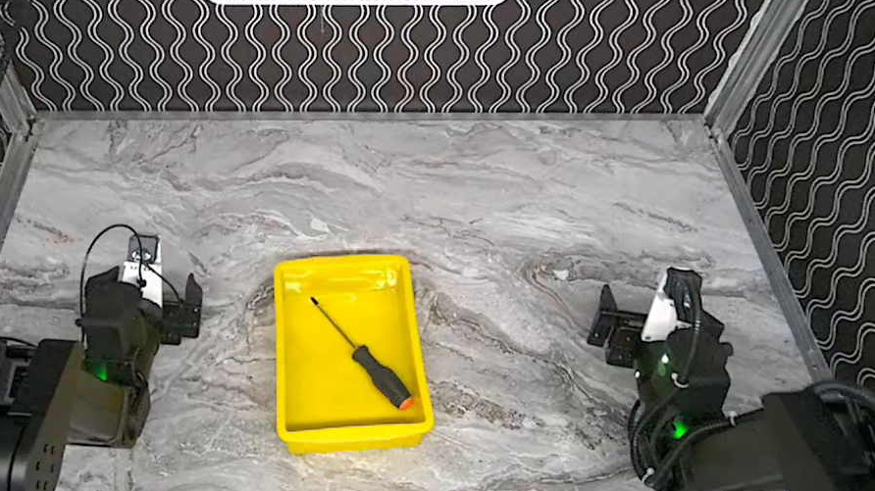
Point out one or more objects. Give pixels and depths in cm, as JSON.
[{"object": "red black handled screwdriver", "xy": [380, 376], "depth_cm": 91.8}, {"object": "yellow plastic bin", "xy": [349, 364], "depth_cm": 94.4}]
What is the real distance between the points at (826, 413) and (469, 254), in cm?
57.8
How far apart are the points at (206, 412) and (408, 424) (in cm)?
25.6
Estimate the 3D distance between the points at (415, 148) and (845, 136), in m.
0.586
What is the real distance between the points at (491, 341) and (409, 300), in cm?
13.7
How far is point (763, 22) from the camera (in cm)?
109.6
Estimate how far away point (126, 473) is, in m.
0.867
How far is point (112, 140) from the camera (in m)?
1.199
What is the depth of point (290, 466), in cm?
87.2
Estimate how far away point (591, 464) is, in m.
0.871
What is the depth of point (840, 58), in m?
0.973
